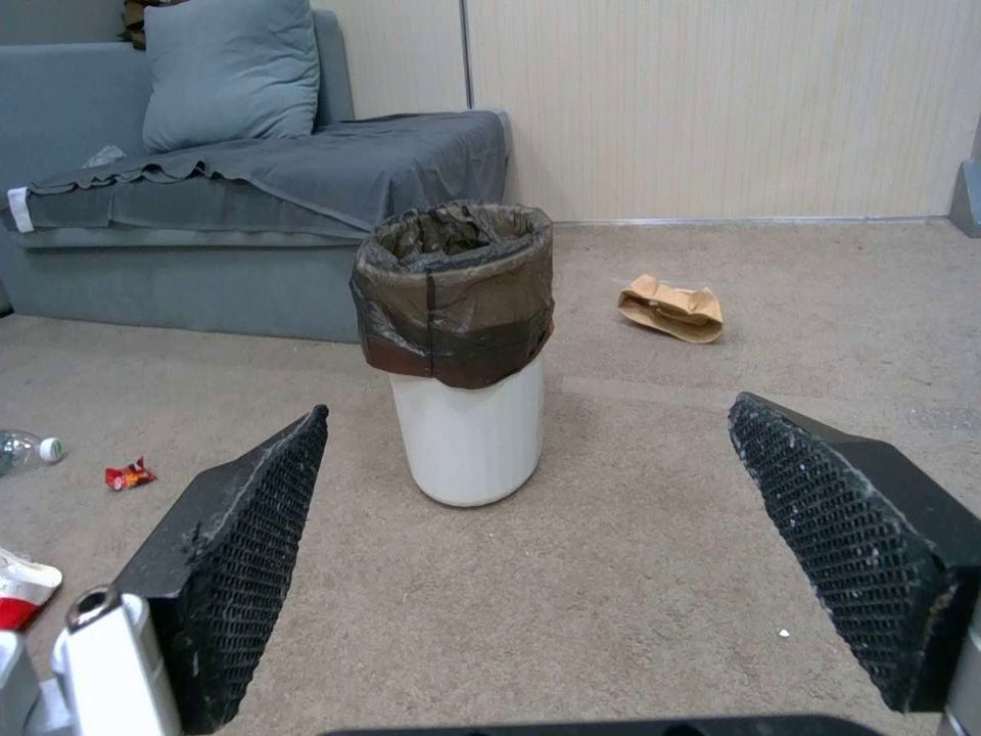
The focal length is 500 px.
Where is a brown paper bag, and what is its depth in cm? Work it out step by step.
Pixel: (671, 307)
Edges: (618, 297), (723, 320)
Apparent size = √((723 − 618)² + (320 − 297)²) = 107 px
Real size ≈ 20.6 cm
Distance from the camera = focal length × real size / apparent size = 500 × 20.6 / 107 = 96.3 cm
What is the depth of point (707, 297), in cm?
94.4
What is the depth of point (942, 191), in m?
1.254
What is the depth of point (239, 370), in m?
1.054
